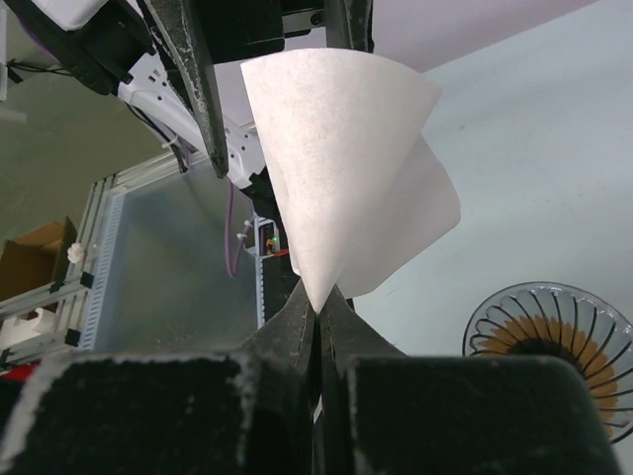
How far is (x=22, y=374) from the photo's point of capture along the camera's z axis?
2.390 feet

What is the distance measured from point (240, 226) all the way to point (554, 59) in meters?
0.60

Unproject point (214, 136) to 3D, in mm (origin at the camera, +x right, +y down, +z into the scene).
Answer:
(-40, -39, 145)

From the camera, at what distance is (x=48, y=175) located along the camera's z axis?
152.3 centimetres

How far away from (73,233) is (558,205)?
1.28m

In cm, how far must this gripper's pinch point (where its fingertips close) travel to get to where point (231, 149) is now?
40.0

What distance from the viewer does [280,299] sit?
592 millimetres

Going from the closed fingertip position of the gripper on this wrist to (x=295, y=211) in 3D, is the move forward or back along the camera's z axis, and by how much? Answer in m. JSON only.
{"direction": "back", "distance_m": 0.031}

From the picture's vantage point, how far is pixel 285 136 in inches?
4.71

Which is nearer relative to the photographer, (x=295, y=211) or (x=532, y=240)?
(x=295, y=211)

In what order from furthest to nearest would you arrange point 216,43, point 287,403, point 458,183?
point 458,183, point 216,43, point 287,403

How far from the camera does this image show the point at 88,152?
4.819ft

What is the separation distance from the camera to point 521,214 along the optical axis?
0.52 meters

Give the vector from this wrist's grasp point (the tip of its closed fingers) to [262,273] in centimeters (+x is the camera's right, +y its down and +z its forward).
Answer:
(-9.4, 3.8, 48.2)

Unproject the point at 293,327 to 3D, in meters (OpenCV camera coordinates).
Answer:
(-0.007, 0.021, 0.094)

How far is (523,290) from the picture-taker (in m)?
0.28

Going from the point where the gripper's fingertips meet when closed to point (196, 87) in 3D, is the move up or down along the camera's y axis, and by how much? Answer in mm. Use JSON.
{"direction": "up", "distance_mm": 73}

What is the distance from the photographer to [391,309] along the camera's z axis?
20.67 inches

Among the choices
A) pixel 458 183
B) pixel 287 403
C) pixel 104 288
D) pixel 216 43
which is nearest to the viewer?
pixel 287 403

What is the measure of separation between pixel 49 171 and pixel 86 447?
1.87 m

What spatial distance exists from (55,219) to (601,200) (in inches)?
60.25

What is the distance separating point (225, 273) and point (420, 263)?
0.33 meters

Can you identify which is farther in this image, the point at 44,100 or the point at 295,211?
the point at 44,100

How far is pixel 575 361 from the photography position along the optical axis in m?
0.29

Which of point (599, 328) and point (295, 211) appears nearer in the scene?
point (295, 211)

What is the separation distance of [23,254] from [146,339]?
90.4cm

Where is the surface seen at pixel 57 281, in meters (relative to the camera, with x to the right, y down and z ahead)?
(-0.552, 0.088, 0.803)
